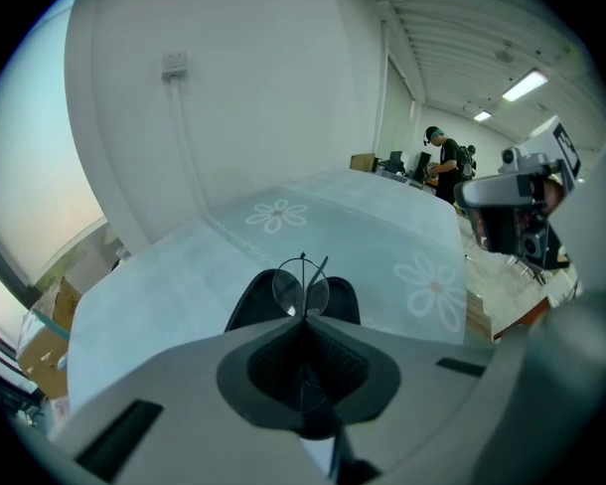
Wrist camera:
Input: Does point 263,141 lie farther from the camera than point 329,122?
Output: no
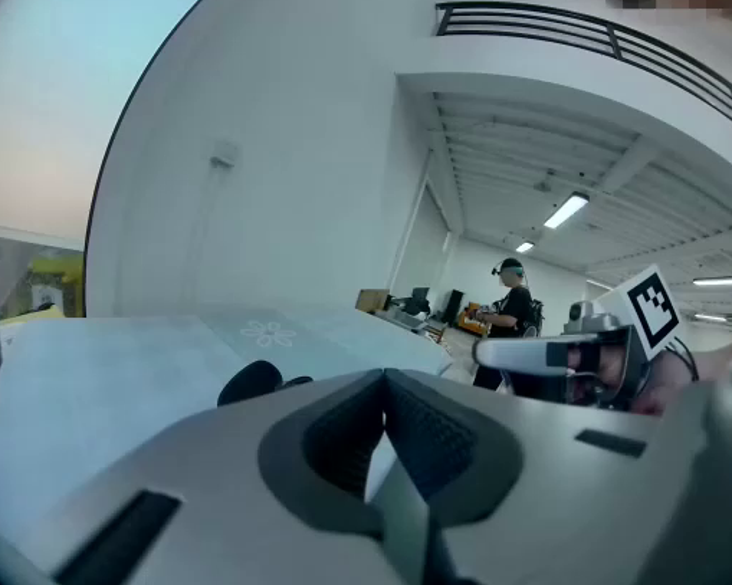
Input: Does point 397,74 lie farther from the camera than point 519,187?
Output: no
